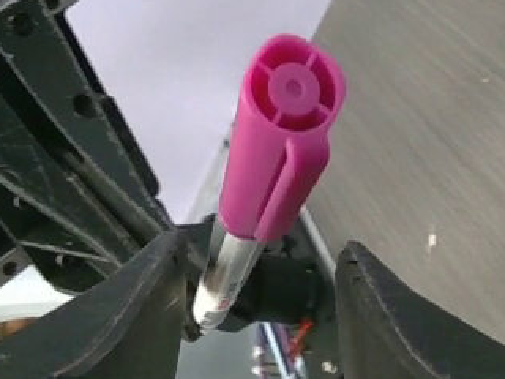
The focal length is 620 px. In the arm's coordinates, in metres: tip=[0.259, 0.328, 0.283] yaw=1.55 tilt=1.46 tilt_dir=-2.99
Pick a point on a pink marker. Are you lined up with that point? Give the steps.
Pink marker: at (294, 84)
Where the gripper would land, going straight down: right of the picture
Offset right in the picture ~ 0.066 m (as if seen from straight overhead; perspective puts the point's pixel left of the landing spot)
Offset up in the picture ~ -0.007 m
Picture right, in the arm's axes = (cos(yaw), sin(yaw)) = (cos(1.55), sin(1.55)) = (0.021, 1.000)
Picture up, in the arm's axes = (-sin(yaw), cos(yaw)) = (-1.000, 0.021)
Move = offset right * picture right + offset up * picture up = 0.066 * (0.021, 1.000) + (-0.007) * (-1.000, 0.021) = (0.008, 0.066) m
Target = tip + move = (0.259, 0.328) + (0.008, 0.066) = (0.267, 0.394) m
Length of the move = sqrt(0.008**2 + 0.066**2) = 0.066 m
Lined up (within 0.02 m)? 0.066 >= 0.02, so no
